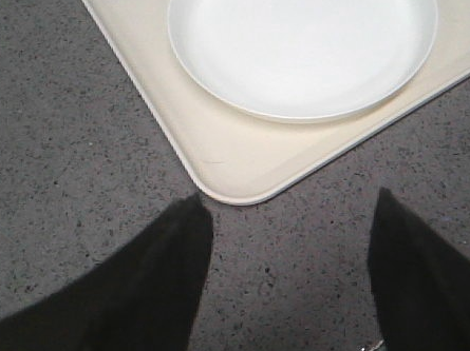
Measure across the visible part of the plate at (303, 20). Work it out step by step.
Actual size ≈ 18.2 cm
Opposite edges: (168, 20), (436, 20)
Size in the image = 436 - 168 = 268 px
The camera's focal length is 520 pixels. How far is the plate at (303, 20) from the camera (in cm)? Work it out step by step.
Depth = focal length · actual size / size in the image = 520 · 18.2 / 268 = 35.3 cm
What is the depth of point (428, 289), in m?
0.09
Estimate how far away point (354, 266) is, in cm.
27.6
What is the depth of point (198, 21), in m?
0.37
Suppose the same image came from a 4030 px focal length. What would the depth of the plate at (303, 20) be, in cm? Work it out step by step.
Depth = focal length · actual size / size in the image = 4030 · 18.2 / 268 = 273.7 cm
